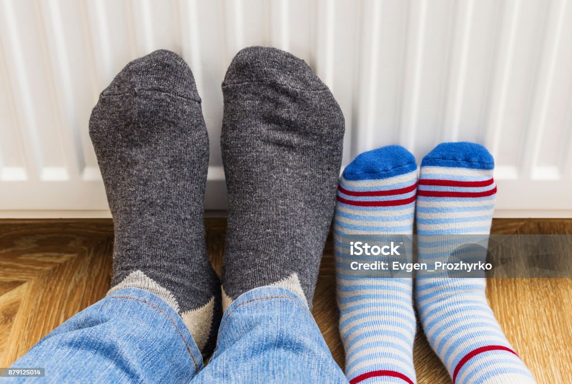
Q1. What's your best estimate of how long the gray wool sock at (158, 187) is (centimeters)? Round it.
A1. 25 cm

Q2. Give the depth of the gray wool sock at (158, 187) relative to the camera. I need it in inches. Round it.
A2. 26 in

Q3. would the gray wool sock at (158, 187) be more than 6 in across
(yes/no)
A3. no

